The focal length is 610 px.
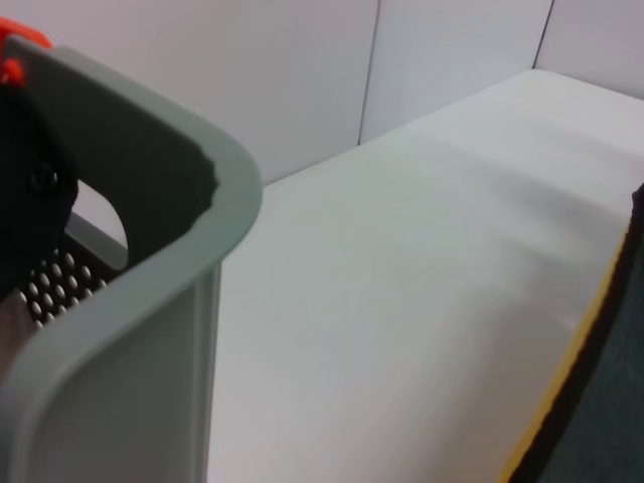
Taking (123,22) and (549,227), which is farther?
(549,227)

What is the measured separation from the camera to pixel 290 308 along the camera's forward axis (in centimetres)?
38.4

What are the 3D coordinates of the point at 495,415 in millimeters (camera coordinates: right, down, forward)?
(96, 91, 329)

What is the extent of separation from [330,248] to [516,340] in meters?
0.140

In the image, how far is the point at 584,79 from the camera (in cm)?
78.6

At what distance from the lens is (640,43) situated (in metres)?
0.737

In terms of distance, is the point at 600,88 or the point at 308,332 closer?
the point at 308,332

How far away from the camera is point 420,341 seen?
14.55 inches

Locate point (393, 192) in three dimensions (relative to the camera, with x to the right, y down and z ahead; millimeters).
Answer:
(66, -43, 512)

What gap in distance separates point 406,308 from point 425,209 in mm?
126

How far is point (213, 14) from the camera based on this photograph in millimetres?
372

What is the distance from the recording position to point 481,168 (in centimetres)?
56.3

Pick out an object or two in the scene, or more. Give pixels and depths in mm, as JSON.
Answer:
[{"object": "pale wall", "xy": [252, 81], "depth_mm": 421}]

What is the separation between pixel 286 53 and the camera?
1.426 feet

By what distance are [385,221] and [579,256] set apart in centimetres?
14.4

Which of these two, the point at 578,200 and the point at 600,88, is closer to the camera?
the point at 578,200

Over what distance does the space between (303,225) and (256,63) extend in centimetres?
12.0

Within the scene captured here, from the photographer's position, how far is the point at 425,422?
1.055ft
